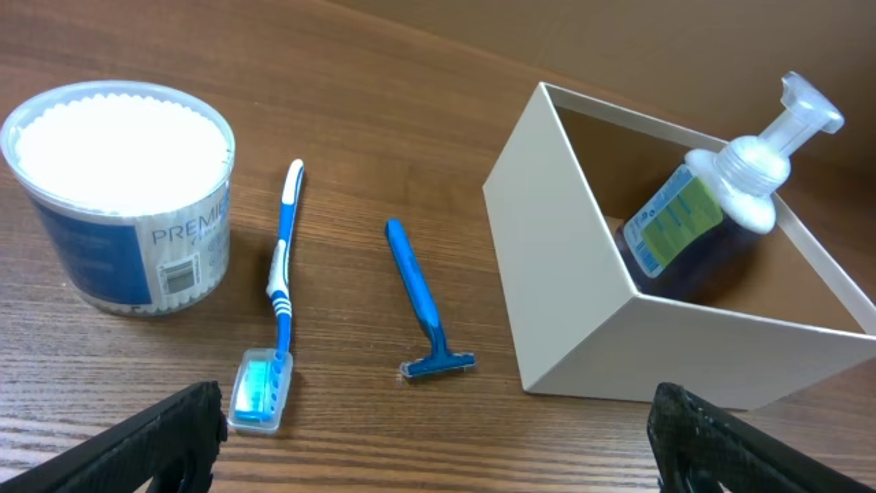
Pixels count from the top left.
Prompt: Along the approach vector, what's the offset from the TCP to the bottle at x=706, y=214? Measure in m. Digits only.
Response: 0.215

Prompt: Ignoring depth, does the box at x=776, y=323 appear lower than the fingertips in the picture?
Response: no

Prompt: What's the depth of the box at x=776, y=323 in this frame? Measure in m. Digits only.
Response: 0.215

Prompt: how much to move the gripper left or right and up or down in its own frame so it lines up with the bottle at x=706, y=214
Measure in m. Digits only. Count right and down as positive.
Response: [0.186, 0.042]

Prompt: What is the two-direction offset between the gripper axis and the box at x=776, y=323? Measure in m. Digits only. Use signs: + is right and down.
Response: [0.166, 0.056]

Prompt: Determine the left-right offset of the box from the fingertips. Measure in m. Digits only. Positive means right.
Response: 0.166

